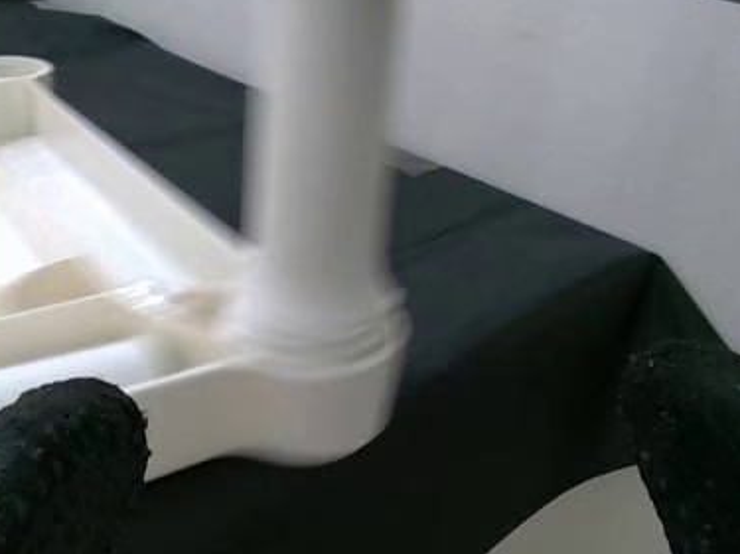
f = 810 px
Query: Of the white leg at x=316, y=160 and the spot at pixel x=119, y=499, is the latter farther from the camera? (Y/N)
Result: N
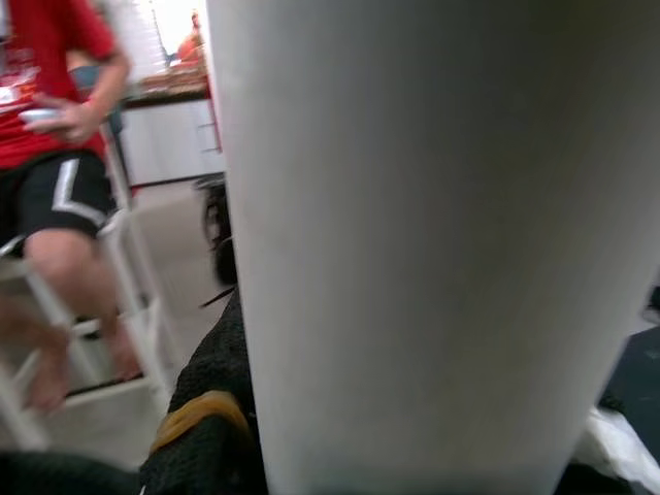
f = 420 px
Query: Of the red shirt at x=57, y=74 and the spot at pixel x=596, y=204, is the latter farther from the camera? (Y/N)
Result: N
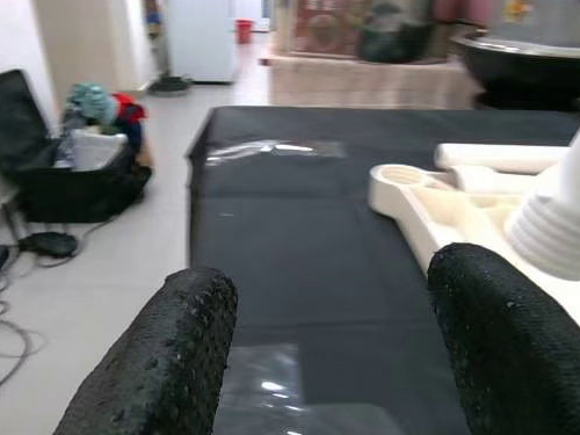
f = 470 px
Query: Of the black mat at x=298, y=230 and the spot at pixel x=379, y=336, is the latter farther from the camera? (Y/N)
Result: N
